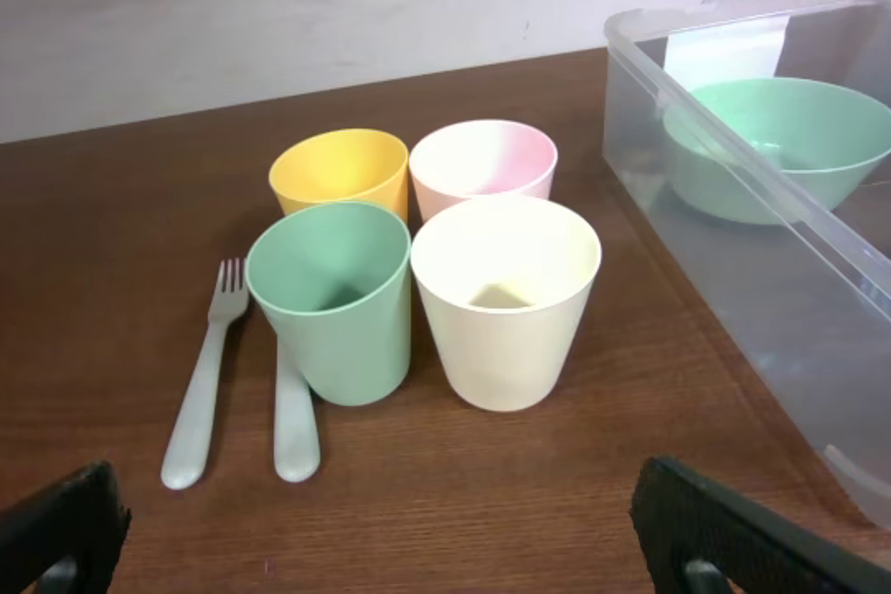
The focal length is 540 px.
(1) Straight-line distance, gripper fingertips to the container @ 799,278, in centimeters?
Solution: around 21.0 cm
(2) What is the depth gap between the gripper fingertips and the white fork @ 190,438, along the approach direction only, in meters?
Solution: around 0.142 m
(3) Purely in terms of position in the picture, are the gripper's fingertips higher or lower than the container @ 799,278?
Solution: lower
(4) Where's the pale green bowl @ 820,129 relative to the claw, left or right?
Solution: right
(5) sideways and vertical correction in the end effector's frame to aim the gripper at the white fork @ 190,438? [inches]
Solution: left 3.9 in / down 4.4 in
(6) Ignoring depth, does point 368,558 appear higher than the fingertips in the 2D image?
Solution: no
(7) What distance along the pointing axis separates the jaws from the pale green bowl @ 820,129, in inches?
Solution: around 11.0 in
